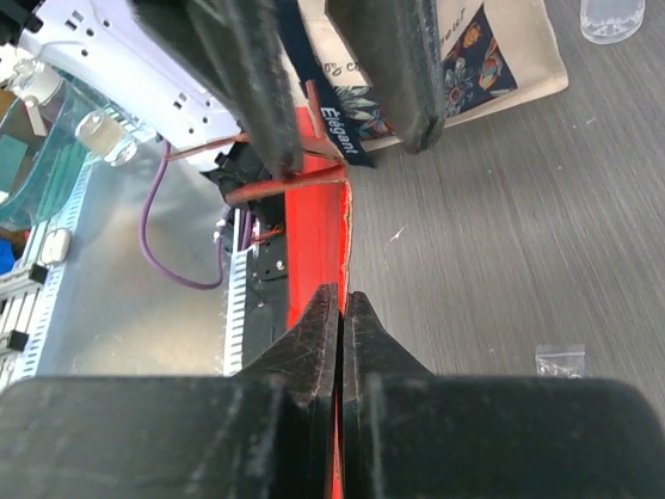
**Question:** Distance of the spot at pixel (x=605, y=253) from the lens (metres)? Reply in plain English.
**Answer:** In camera coordinates, the spot at pixel (x=605, y=253) has a depth of 0.425 m.

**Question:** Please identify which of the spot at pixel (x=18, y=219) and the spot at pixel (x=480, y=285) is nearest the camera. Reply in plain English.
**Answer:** In this photo, of the spot at pixel (x=18, y=219) and the spot at pixel (x=480, y=285), the one closer to the camera is the spot at pixel (x=480, y=285).

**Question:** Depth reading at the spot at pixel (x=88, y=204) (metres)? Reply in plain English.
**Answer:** The range from the camera to the spot at pixel (x=88, y=204) is 0.847 m.

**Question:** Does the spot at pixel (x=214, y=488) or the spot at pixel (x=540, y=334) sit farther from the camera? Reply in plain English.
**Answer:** Of the spot at pixel (x=214, y=488) and the spot at pixel (x=540, y=334), the one farther from the camera is the spot at pixel (x=540, y=334).

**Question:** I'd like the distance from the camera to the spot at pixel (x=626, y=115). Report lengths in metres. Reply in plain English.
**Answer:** The range from the camera to the spot at pixel (x=626, y=115) is 0.474 m.

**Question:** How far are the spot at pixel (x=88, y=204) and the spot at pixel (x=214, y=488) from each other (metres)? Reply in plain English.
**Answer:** Between the spot at pixel (x=88, y=204) and the spot at pixel (x=214, y=488), the distance is 0.927 m.

